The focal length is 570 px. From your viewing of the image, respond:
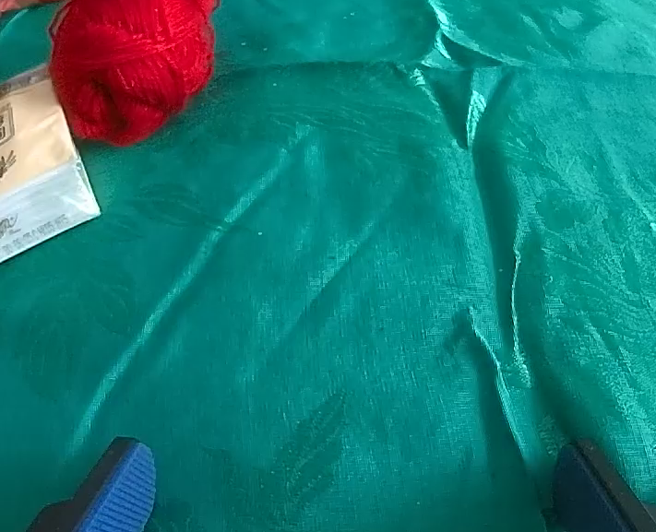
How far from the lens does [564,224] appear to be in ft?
0.50

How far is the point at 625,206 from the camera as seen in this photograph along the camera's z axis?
158 mm

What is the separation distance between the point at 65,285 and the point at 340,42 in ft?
0.49

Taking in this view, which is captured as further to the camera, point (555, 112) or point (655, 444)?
point (555, 112)

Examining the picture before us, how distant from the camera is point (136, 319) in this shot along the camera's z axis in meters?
0.14

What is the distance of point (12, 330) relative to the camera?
0.14 metres

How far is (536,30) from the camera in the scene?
0.23 m

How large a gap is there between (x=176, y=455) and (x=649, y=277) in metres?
0.13

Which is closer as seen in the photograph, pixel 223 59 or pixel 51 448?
pixel 51 448

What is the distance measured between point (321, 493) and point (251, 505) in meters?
0.01

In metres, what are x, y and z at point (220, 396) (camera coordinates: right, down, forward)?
(-0.024, 0.029, 0.124)

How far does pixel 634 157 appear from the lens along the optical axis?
0.17 meters

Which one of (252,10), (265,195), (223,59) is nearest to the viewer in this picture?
(265,195)

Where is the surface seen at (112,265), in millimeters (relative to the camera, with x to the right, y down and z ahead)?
(-60, -1, 152)

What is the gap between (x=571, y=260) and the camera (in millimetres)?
145

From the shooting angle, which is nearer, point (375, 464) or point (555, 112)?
point (375, 464)

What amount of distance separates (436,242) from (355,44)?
11.4 cm

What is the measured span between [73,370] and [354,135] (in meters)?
0.11

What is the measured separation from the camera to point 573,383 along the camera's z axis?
0.12m

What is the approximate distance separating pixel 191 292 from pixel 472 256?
74 millimetres

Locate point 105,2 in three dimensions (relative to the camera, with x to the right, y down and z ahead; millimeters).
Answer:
(-74, -88, 165)

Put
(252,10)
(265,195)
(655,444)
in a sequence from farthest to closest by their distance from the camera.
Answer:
(252,10)
(265,195)
(655,444)

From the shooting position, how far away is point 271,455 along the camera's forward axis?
0.12m
